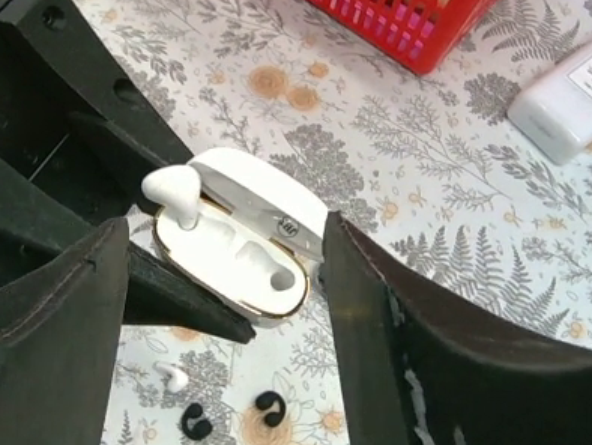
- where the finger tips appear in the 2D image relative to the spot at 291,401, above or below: above
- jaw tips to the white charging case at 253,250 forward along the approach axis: 0.014 m
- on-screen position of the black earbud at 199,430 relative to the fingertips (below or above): below
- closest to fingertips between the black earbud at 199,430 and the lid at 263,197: the lid
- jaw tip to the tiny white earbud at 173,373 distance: 0.370 m
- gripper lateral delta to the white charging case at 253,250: right: 0.008 m
